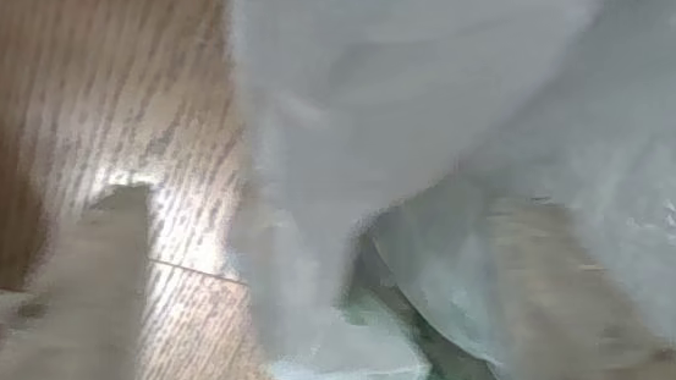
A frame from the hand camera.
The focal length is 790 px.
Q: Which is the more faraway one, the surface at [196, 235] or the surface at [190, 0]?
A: The surface at [196, 235].
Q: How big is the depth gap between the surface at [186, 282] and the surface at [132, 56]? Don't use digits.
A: Eighty-one millimetres.
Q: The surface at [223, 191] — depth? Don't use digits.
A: Four hundred seventy-seven millimetres.
